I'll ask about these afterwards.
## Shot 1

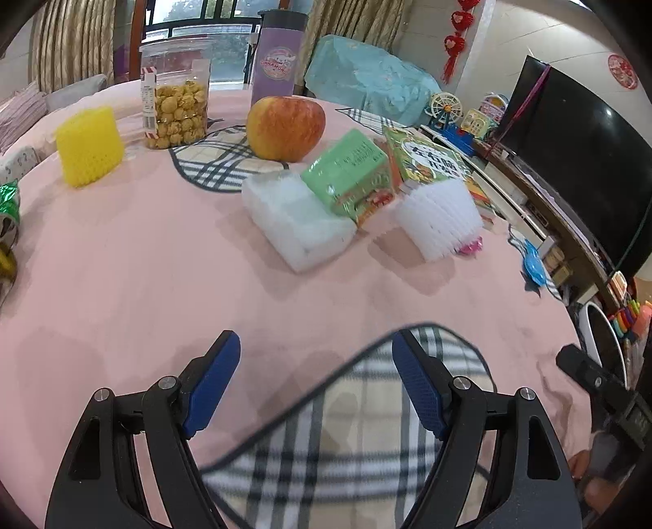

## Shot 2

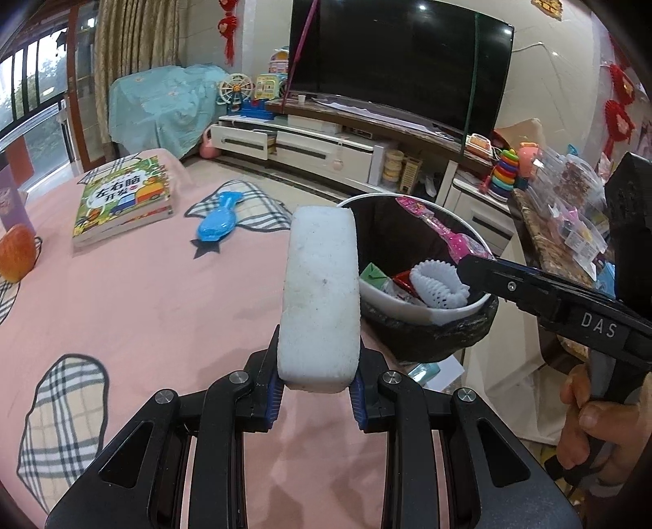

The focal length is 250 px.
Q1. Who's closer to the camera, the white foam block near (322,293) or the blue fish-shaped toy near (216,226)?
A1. The white foam block

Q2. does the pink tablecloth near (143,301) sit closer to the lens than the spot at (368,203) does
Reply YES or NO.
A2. YES

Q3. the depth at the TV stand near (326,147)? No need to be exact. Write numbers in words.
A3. One hundred nineteen centimetres

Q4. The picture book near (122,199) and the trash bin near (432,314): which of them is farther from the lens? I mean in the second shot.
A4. The picture book

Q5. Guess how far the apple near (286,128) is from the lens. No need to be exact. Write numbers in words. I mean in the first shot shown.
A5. Twenty-three centimetres

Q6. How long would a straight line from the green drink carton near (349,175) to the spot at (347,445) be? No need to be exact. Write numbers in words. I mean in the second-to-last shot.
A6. Fifteen centimetres

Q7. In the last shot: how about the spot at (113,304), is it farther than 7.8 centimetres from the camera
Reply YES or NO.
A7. YES

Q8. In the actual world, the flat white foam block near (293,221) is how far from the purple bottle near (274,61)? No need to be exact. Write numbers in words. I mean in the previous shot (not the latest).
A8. Twenty-seven centimetres

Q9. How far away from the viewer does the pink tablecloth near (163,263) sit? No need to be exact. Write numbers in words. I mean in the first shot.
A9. Fifteen centimetres

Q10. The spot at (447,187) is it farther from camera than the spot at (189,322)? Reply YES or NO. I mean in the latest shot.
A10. YES

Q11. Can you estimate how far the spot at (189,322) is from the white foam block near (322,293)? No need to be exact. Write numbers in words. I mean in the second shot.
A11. Fifteen centimetres

